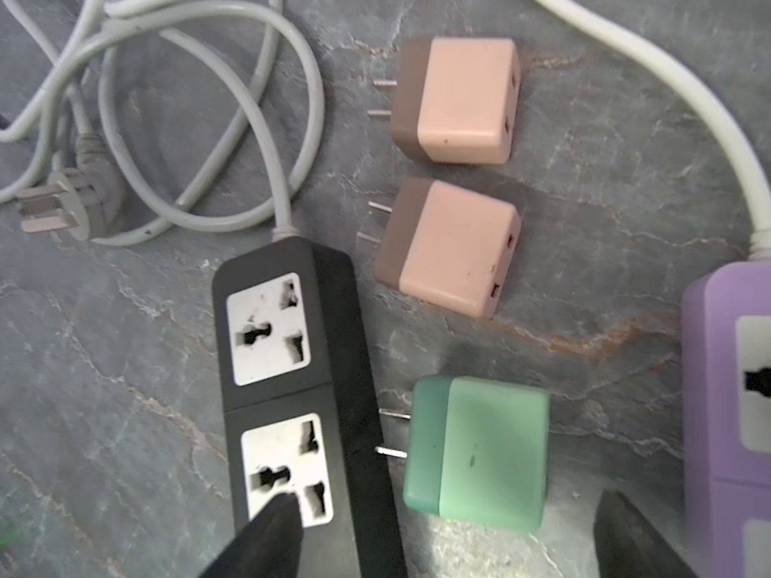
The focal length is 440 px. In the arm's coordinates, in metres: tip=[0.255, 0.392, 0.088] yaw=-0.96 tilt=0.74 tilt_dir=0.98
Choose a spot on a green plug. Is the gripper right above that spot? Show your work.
Green plug: pixel (476, 420)
Going straight down, the gripper lands at: (490, 468)
Offset right in the image: about -0.004 m
Offset up in the image: about 0.013 m
Image right, in the arm's axes = (cos(yaw), sin(yaw)) = (cos(-0.96), sin(-0.96)) = (0.574, -0.819)
Image up, in the arm's axes = (-sin(yaw), cos(yaw)) = (0.819, 0.574)
Move = offset right * image right + offset up * image up = -0.004 * (0.574, -0.819) + 0.013 * (0.819, 0.574) = (0.008, 0.011) m
Goal = tip + move = (0.255, 0.392) + (0.008, 0.011) = (0.263, 0.403) m
Length of the move = sqrt(0.008^2 + 0.011^2) = 0.014 m
Lined up (within 0.02 m)? 0.014 < 0.02, so yes
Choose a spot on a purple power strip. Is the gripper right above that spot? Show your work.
Purple power strip: pixel (743, 486)
Going straight down, the gripper lands at: (490, 468)
Offset right in the image: about 0.069 m
Offset up in the image: about -0.001 m
Image right, in the arm's axes = (cos(yaw), sin(yaw)) = (cos(-0.96), sin(-0.96)) = (0.574, -0.819)
Image up, in the arm's axes = (-sin(yaw), cos(yaw)) = (0.819, 0.574)
Move = offset right * image right + offset up * image up = 0.069 * (0.574, -0.819) + (-0.001) * (0.819, 0.574) = (0.039, -0.057) m
Goal = tip + move = (0.255, 0.392) + (0.039, -0.057) = (0.294, 0.335) m
Length of the move = sqrt(0.039^2 + (-0.057)^2) = 0.069 m
Lined up (within 0.02 m)? 0.069 >= 0.02, so no
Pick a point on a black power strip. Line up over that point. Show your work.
Black power strip: pixel (292, 341)
Going straight down, the gripper lands at: (490, 468)
Offset right in the image: about -0.076 m
Offset up in the image: about 0.038 m
Image right, in the arm's axes = (cos(yaw), sin(yaw)) = (cos(-0.96), sin(-0.96)) = (0.574, -0.819)
Image up, in the arm's axes = (-sin(yaw), cos(yaw)) = (0.819, 0.574)
Move = offset right * image right + offset up * image up = -0.076 * (0.574, -0.819) + 0.038 * (0.819, 0.574) = (-0.013, 0.084) m
Goal = tip + move = (0.255, 0.392) + (-0.013, 0.084) = (0.242, 0.476) m
Length of the move = sqrt((-0.013)^2 + 0.084^2) = 0.085 m
Already lined up (within 0.02 m)? 0.085 >= 0.02, so no
